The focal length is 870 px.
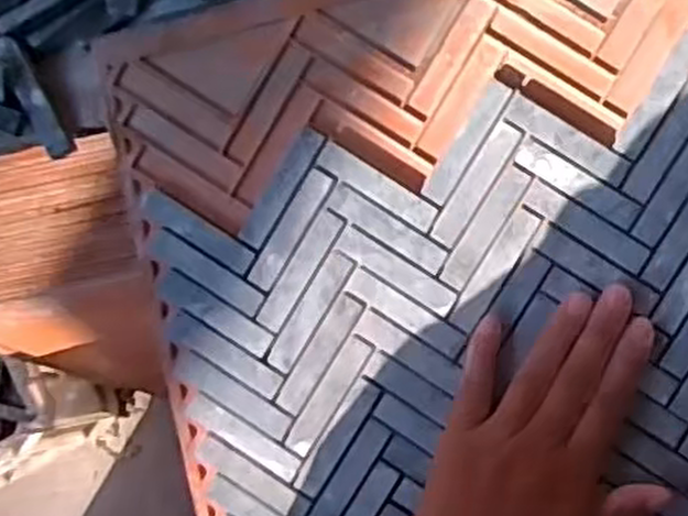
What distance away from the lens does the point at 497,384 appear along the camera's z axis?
397mm

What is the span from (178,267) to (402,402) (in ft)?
0.416

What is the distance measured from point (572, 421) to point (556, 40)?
179mm

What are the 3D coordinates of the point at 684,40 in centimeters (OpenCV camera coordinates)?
(15.6, -10.0, 38.0)

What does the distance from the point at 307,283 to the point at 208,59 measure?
0.119 metres

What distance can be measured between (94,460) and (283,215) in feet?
1.988

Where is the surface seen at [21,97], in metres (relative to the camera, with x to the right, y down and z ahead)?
(-0.148, -0.076, 0.466)

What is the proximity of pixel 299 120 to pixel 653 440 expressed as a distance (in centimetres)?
22.9

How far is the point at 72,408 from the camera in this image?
92.1 cm

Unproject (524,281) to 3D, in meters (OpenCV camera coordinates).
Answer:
(0.087, 0.011, 0.402)

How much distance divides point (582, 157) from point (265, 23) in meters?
0.166

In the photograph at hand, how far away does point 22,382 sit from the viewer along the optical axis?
82.4cm

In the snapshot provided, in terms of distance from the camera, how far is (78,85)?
1.536 feet

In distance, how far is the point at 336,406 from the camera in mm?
431

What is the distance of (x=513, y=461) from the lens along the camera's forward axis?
14.67 inches

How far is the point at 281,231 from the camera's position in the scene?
440mm

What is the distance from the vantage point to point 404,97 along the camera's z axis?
0.425 m

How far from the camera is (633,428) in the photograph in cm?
38.0
